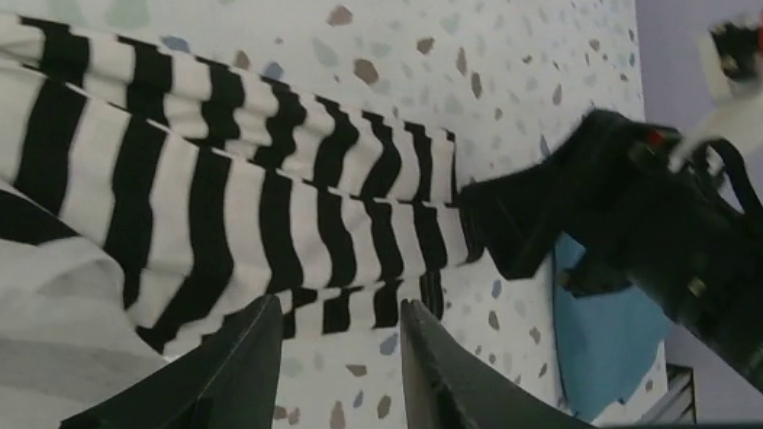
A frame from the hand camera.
Prompt: In the photo, does the teal cloth located at (608, 334) lie right or left of the striped cloth located at (231, 187)?
A. left
B. right
Response: B

Prompt: Would the gripper's fingertips be past the teal cloth located at (608, 334) after a 24cm push forward?
A. No
B. Yes
Response: B

Prompt: Destination is the teal cloth located at (608, 334). Moving the striped cloth located at (231, 187) there: closer to the camera or farther from the camera?
A. farther
B. closer
Response: A

Prompt: The teal cloth located at (608, 334) is the goal: which vertical direction on screen gets the striped cloth located at (231, 187) there?
A. up
B. down
Response: B

